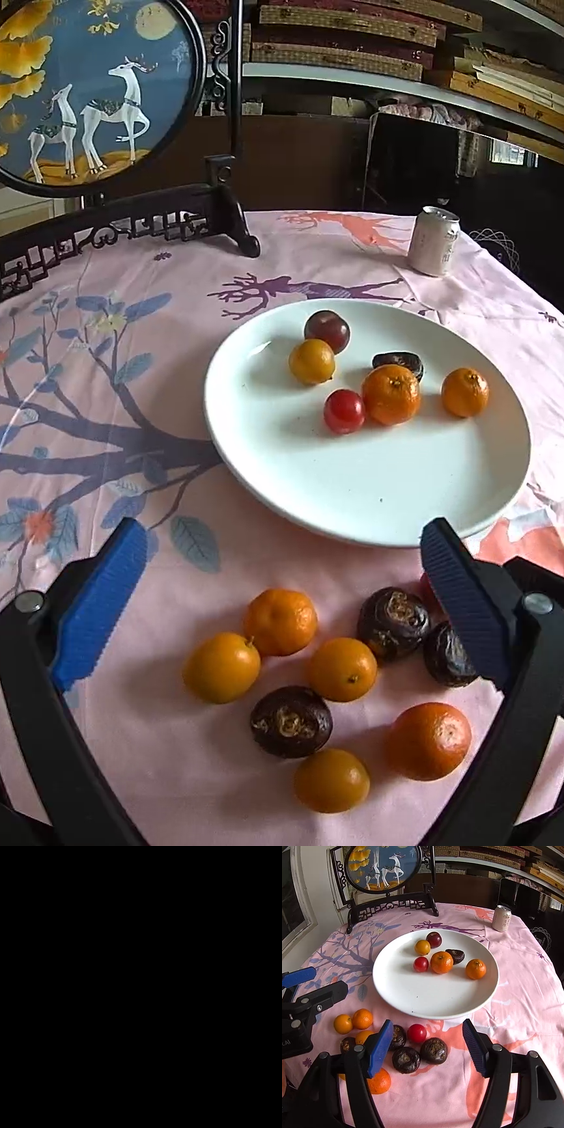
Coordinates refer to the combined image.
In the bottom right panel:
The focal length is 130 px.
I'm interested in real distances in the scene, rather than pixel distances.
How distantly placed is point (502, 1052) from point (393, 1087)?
0.168 m

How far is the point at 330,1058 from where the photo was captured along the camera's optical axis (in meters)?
0.063

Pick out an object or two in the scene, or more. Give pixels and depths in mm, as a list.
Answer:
- yellow fruit (422, 947): 292 mm
- dark plum (434, 940): 302 mm

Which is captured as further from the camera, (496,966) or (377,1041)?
(496,966)

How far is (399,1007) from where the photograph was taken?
20.1 cm

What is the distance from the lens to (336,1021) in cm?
19.1

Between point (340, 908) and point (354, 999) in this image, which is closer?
point (354, 999)

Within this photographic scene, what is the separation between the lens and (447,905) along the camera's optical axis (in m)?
0.566

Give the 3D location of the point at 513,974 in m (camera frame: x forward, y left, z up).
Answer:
(0.263, -0.214, 0.030)

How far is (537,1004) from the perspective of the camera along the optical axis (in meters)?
0.206

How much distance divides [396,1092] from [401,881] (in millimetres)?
638

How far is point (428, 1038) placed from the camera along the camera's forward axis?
201 mm

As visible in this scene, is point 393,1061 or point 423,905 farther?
point 423,905

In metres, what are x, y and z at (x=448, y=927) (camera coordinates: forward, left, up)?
(0.405, -0.083, 0.198)

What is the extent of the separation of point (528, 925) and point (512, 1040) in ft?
7.277

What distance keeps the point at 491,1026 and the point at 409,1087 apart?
0.537 feet

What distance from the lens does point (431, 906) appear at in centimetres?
48.0

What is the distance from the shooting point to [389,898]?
45.8cm
